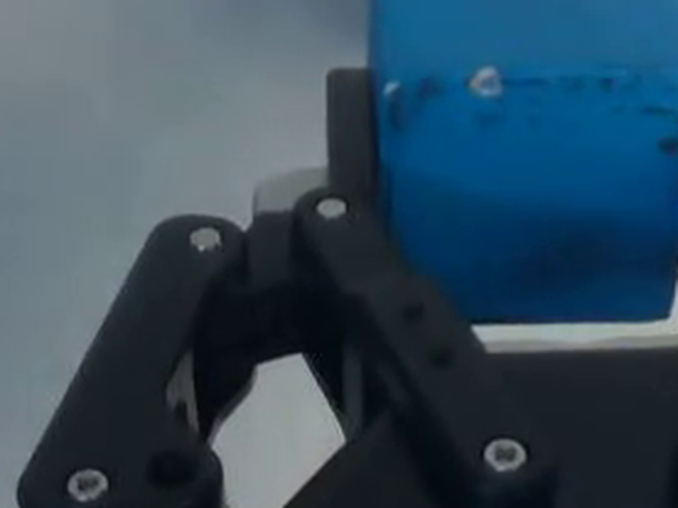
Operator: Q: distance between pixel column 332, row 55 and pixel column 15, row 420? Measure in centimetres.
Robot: ~14.7 centimeters
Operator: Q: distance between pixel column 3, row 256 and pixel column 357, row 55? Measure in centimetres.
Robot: ~10.9 centimeters
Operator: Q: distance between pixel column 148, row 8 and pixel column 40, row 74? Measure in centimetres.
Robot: ~3.2 centimeters
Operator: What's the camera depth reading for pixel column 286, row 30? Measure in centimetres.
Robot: ~35.2 centimeters
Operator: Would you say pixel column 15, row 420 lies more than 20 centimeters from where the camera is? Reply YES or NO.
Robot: YES
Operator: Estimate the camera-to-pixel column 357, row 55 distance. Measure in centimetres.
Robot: ~35.5 centimeters
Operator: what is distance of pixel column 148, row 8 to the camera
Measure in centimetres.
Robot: ~35.0 centimeters
